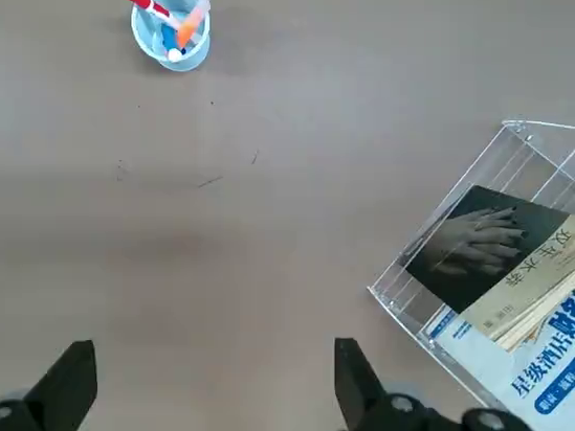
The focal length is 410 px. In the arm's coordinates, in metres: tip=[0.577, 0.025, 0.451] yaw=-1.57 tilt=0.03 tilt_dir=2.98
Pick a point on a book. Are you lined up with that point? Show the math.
Book: pixel (496, 257)
Going straight down, the gripper lands at: (237, 192)
Gap right in the image ≈ 0.308 m
Gap up in the image ≈ -0.066 m
Image right, in the arm's axes = (cos(yaw), sin(yaw)) = (cos(-1.57), sin(-1.57)) = (0.001, -1.000)
Image up, in the arm's axes = (-sin(yaw), cos(yaw)) = (1.000, 0.001)
Move = gap right × image right + gap up × image up = 0.308 × (0.001, -1.000) + (-0.066) × (1.000, 0.001) = (-0.066, -0.308) m
New position = tip + move = (0.577, 0.025) + (-0.066, -0.308) = (0.511, -0.283) m
Distance to move = √((-0.066)² + (-0.308)²) = 0.315 m
Lined up (within 0.02 m)? 0.315 ≥ 0.02, so no
